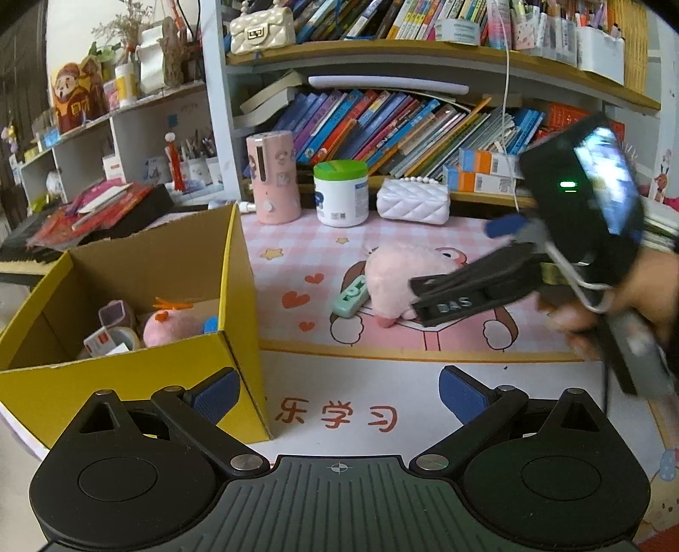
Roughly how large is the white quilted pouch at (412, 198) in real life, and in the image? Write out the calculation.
Real size ~ 12.3 cm
Opposite edges: (377, 195), (450, 203)
Size in pixels = sqrt((450 - 377)**2 + (203 - 195)**2) = 73 px
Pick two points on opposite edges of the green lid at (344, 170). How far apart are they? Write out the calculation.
Real size ~ 8.9 cm
Opposite edges: (313, 170), (367, 170)
Size in pixels = 367 - 313 = 54 px
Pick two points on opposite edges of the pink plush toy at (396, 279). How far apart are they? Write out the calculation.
Real size ~ 8.7 cm
Opposite edges: (371, 308), (427, 245)
Size in pixels = sqrt((427 - 371)**2 + (308 - 245)**2) = 84 px
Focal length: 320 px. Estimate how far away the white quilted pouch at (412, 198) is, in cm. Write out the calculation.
Distance from the camera = focal length * real size / size in pixels = 320 * 12.3 / 73 = 53.9 cm
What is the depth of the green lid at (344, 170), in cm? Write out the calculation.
Distance from the camera = focal length * real size / size in pixels = 320 * 8.9 / 54 = 52.7 cm
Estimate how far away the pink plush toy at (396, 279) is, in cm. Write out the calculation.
Distance from the camera = focal length * real size / size in pixels = 320 * 8.7 / 84 = 33.1 cm
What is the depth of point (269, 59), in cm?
50.7
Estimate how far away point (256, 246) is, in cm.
49.9
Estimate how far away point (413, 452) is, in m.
0.215
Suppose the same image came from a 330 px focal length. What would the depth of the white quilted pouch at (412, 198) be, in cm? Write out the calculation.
Distance from the camera = focal length * real size / size in pixels = 330 * 12.3 / 73 = 55.6 cm
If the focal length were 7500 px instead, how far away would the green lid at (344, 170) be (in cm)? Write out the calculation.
Distance from the camera = focal length * real size / size in pixels = 7500 * 8.9 / 54 = 1236.1 cm
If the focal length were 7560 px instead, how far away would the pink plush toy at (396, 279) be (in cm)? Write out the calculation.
Distance from the camera = focal length * real size / size in pixels = 7560 * 8.7 / 84 = 783.0 cm
